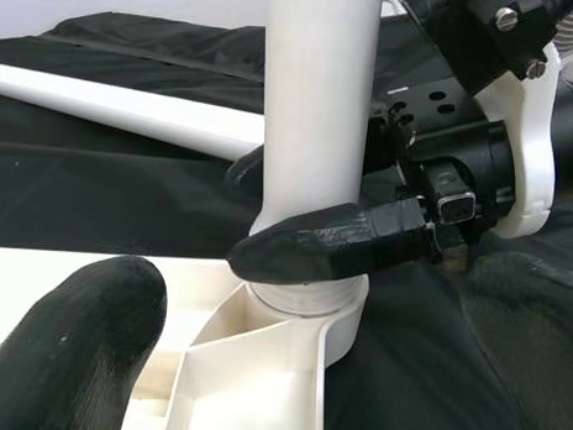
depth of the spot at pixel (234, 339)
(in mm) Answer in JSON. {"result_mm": 181}
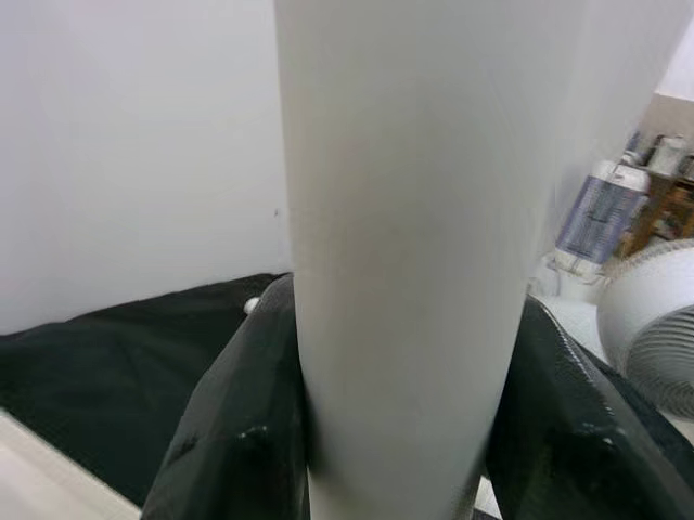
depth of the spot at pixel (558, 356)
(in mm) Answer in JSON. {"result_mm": 62}
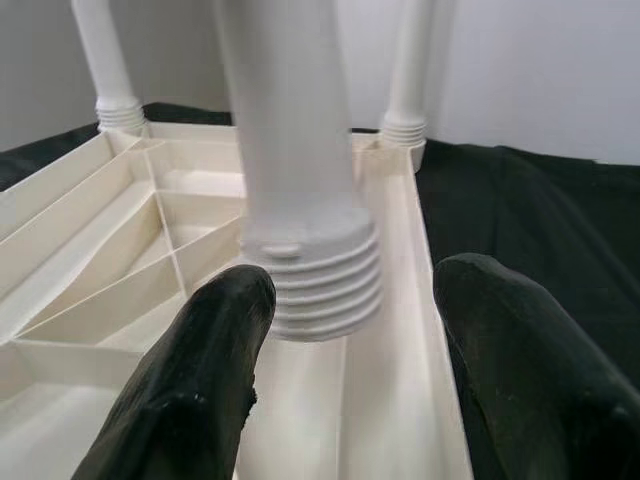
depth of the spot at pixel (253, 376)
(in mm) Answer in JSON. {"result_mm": 80}
